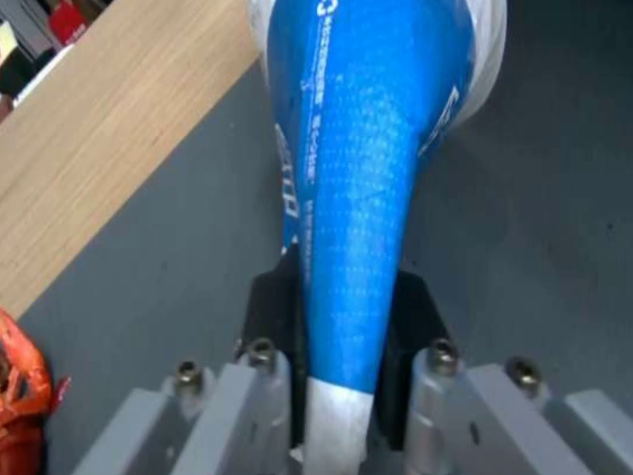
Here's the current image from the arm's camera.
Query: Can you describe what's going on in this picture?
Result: A gripper is holding a shiny blue and white printed item by its narrow end. Beneath it is a dark grey surface, with a light wood-coloured strip running diagonally across the upper left. A crumpled-looking orange-red object peeks in at the lower left.
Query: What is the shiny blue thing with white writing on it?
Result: Some kind of printed packaging, squeezed narrow
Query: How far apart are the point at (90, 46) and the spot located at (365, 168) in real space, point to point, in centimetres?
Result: 39.4
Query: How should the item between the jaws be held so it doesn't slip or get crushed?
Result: With a gentle but steady grip
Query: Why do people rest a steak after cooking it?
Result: So it keeps more of its juices
